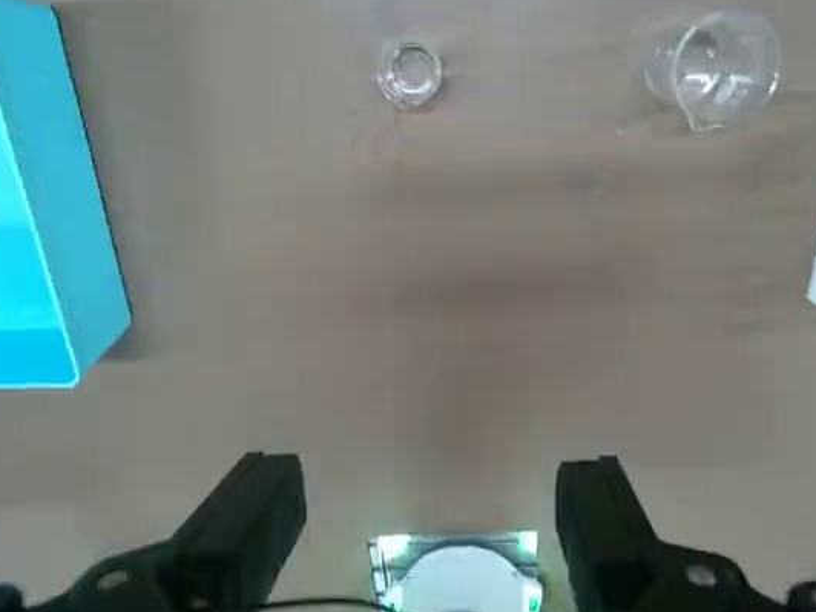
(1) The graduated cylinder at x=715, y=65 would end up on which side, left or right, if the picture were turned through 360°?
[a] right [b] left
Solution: [a]
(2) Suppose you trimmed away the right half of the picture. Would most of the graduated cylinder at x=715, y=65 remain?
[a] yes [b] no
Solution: [b]
